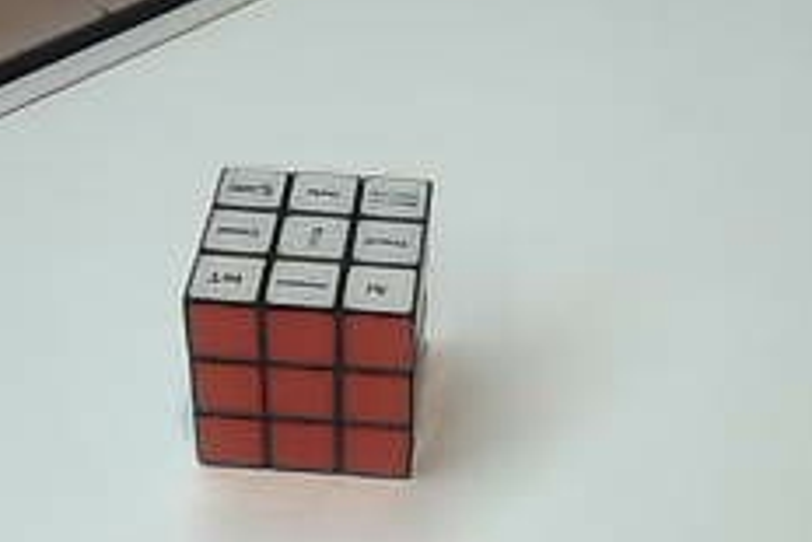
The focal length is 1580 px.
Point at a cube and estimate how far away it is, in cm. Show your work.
Position in the image: (306, 284)
Edge pixels: (295, 471), (314, 171)
Size in pixels = sqrt((314 - 295)^2 + (471 - 171)^2) = 301 px
True size ≈ 7.9 cm
Distance = focal length * true size / size in pixels = 1580 * 7.9 / 301 = 41.5 cm
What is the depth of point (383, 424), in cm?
40.4
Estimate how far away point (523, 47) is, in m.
0.583
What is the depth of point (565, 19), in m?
0.599
